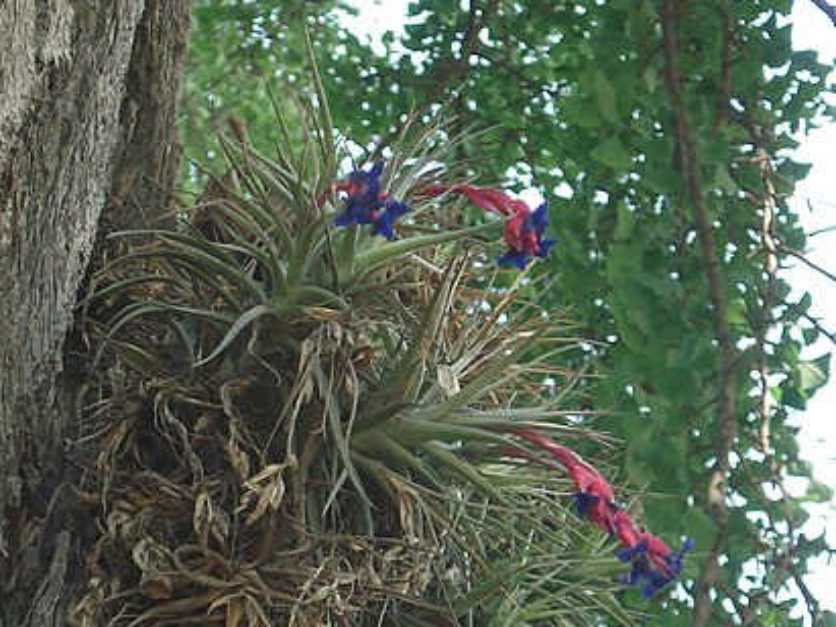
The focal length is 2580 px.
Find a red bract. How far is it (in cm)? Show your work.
Location: (615, 522)
Endpoints: (535, 432), (670, 583)
Size in pixels = sqrt((670 - 535)**2 + (583 - 432)**2) = 203 px
Actual size ~ 12.0 cm
Depth = focal length * actual size / size in pixels = 2580 * 12.0 / 203 = 152.5 cm
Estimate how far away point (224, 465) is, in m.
1.49
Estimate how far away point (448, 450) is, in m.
1.51
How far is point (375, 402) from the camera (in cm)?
149.2
